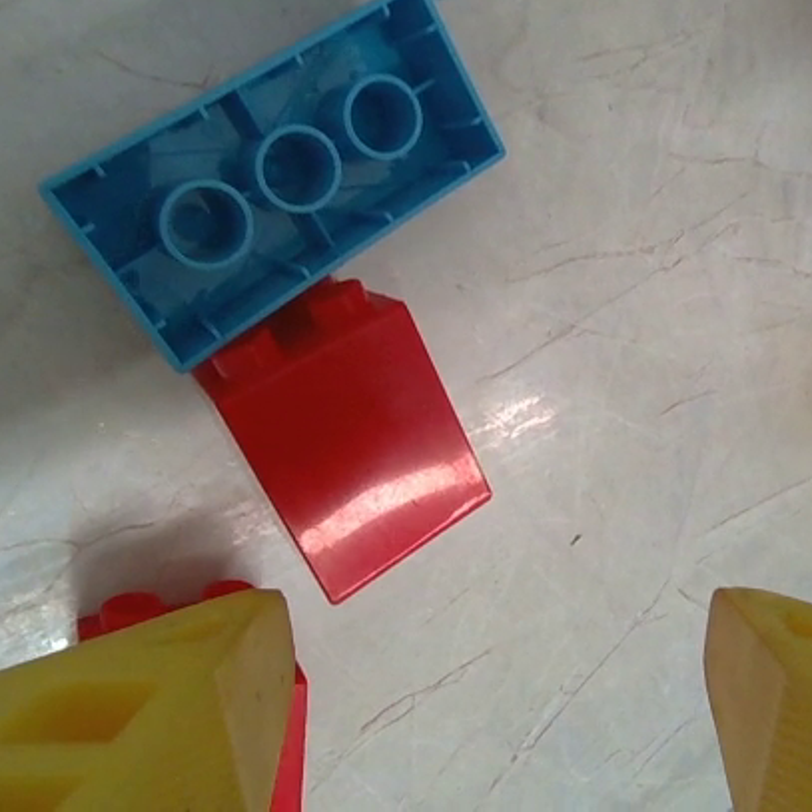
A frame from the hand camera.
Straight-line distance from the fingertips of the gripper to the red sloped brick near [346, 441]: greater than 1.9 centimetres? (Y/N)
Answer: Y
in the photo, does the upturned blue brick near [274, 194] have to go down or up to get to the red sloped brick near [346, 441]?
Answer: down
Would the gripper be moving away from the upturned blue brick near [274, 194] if it shifted to the right? (Y/N)
Answer: Y
